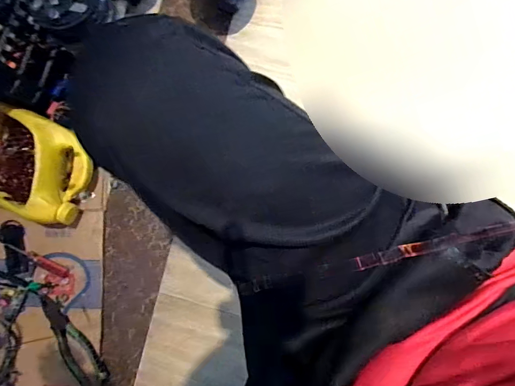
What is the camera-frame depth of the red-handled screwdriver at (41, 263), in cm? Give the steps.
Edges: (3, 244), (69, 275)
Physical size across the line of sight ≈ 14.6 cm
Apparent size = √((69 − 3)² + (275 − 244)²) = 73 px
Focal length ≈ 390 px
Distance = focal length × physical size / apparent size = 390 × 14.6 / 73 = 78.0 cm
